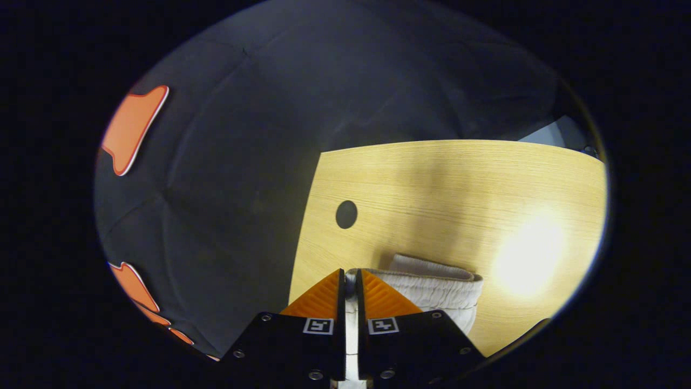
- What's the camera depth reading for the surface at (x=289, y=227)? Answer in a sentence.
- The z-distance from the camera to the surface at (x=289, y=227) is 15.5 inches.
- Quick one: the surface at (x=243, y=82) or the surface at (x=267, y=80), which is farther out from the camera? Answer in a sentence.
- Checking the surface at (x=267, y=80) against the surface at (x=243, y=82), the farther from the camera turns out to be the surface at (x=267, y=80).
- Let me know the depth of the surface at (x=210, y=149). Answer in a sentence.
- Seen from the camera, the surface at (x=210, y=149) lies at a depth of 8.8 inches.
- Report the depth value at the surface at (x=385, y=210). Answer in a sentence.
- Seen from the camera, the surface at (x=385, y=210) lies at a depth of 10.7 inches.
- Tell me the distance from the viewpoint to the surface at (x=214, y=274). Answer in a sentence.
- The distance between the camera and the surface at (x=214, y=274) comes out to 9.6 inches.
